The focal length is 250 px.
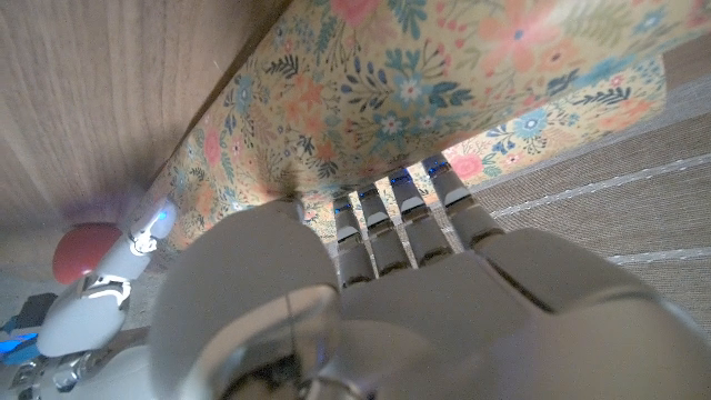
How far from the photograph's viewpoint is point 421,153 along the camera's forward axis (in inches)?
4.25

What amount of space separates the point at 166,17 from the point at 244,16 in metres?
0.032

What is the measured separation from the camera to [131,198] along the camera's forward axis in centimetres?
23.6

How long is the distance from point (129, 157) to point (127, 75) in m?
0.080

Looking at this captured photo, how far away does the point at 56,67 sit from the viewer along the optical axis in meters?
0.114

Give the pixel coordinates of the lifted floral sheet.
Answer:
[446,77]

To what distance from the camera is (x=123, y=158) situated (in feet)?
0.594

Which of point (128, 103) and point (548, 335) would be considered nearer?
point (548, 335)

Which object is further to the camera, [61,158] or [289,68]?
[61,158]

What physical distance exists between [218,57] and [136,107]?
6.2 cm

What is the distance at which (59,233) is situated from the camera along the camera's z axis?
0.896ft

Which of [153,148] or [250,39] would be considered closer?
[250,39]

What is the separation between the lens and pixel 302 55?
0.323 feet

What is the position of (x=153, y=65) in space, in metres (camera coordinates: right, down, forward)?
(-0.097, -0.065, 0.123)

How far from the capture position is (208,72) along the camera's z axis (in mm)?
133

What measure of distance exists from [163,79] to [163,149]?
0.224 ft

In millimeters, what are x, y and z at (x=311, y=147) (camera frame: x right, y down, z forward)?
(-17, -24, 111)

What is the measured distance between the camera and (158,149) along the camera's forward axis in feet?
0.592
